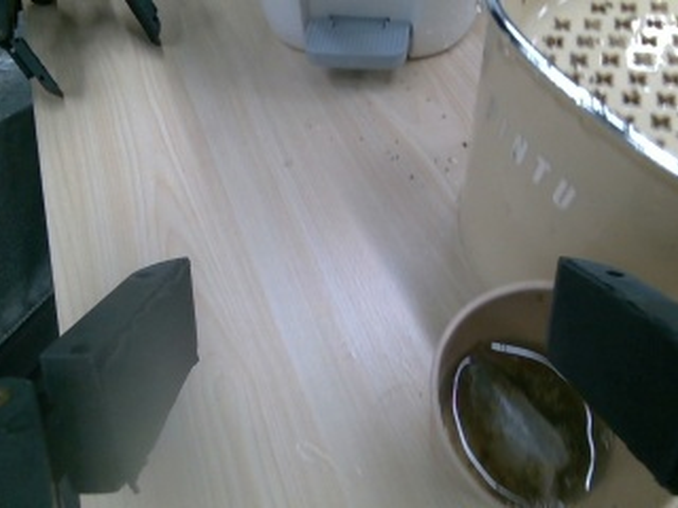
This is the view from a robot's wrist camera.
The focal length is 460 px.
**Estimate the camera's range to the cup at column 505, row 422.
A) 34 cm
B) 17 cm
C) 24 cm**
B

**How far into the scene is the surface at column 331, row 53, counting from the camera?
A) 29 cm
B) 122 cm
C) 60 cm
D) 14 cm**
A

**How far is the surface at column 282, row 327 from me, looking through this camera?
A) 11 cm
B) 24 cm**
B

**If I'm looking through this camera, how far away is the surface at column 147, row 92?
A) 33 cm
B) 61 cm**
A

